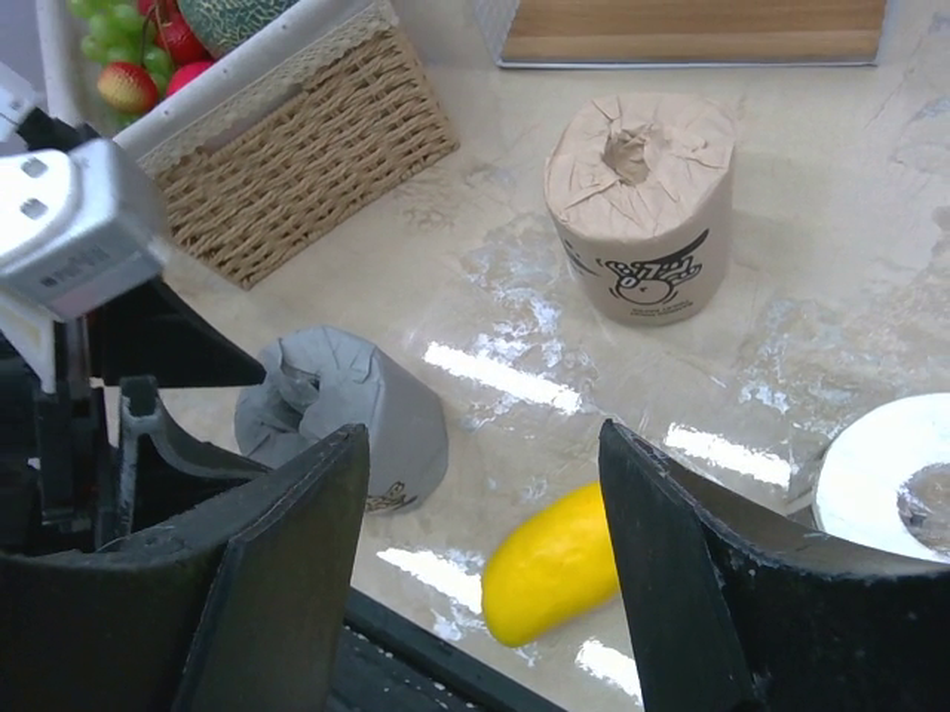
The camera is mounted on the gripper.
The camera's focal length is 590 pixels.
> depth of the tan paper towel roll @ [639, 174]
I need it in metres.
0.318m from the camera.
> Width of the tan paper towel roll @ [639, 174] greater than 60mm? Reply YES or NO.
YES.
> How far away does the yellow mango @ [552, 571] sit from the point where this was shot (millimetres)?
That's 328mm.
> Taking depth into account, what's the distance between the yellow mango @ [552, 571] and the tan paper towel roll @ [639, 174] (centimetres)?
Just about 22.6cm.
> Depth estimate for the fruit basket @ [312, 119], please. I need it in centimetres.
43.4cm.
